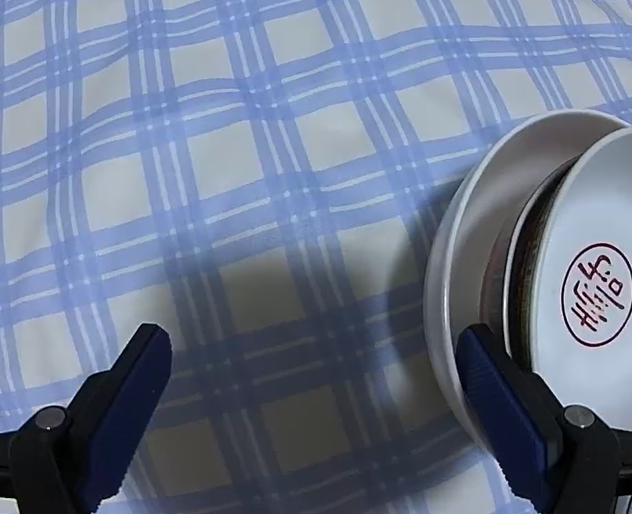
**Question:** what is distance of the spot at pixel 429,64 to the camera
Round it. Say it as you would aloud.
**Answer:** nineteen centimetres

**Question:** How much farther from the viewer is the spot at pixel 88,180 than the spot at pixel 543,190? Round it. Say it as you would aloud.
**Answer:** five centimetres

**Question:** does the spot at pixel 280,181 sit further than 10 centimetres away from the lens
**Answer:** yes

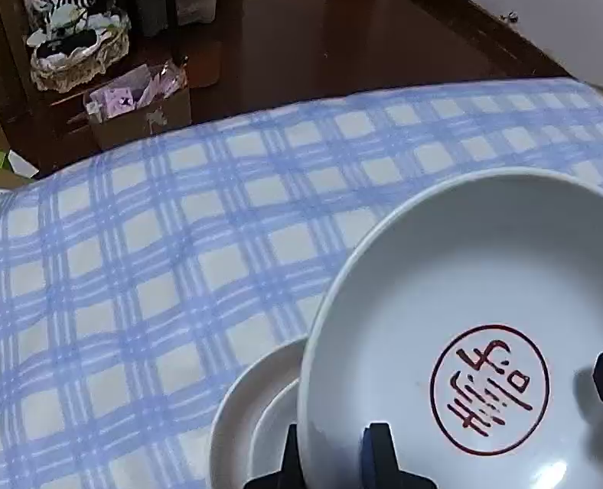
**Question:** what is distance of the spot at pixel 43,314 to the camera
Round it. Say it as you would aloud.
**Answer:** thirty centimetres

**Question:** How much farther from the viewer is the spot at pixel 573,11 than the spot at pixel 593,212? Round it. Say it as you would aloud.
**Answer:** one hundred ten centimetres

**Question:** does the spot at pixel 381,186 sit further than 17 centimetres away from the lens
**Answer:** yes

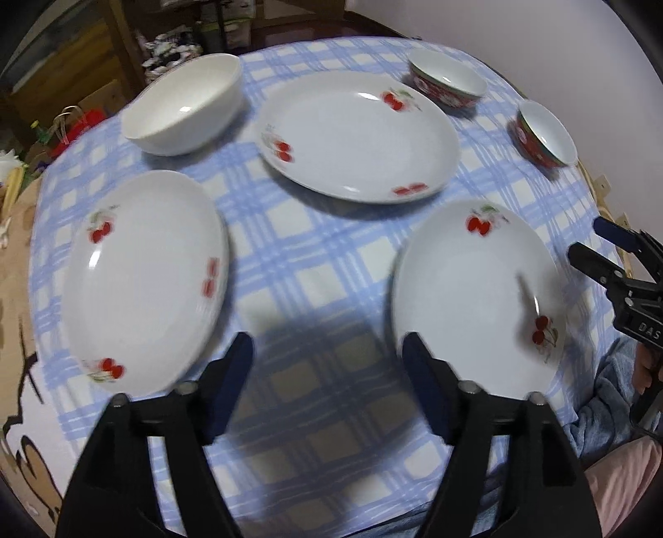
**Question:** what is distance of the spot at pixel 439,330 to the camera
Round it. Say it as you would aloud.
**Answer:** eighteen centimetres

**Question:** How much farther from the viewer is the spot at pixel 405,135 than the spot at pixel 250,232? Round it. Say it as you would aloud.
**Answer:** four centimetres

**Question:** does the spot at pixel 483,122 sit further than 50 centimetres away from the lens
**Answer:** no

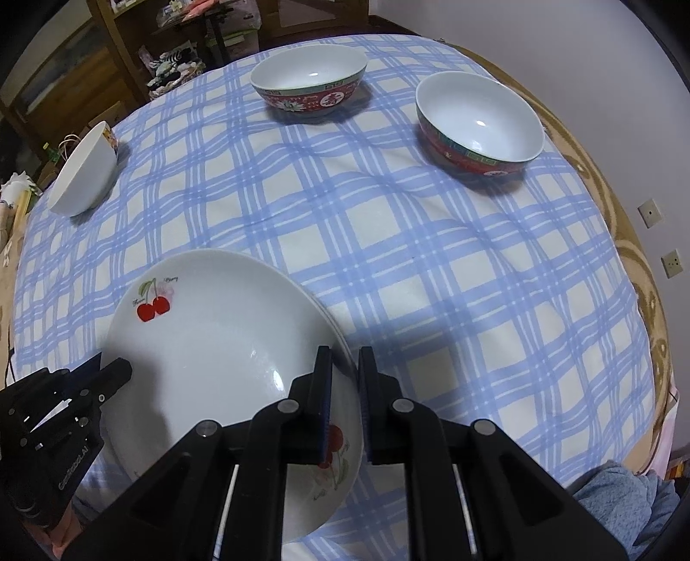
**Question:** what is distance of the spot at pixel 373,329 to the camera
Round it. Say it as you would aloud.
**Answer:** sixteen centimetres

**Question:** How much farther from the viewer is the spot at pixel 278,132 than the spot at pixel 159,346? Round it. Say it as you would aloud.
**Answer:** five centimetres

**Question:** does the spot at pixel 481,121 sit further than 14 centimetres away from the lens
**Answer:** yes

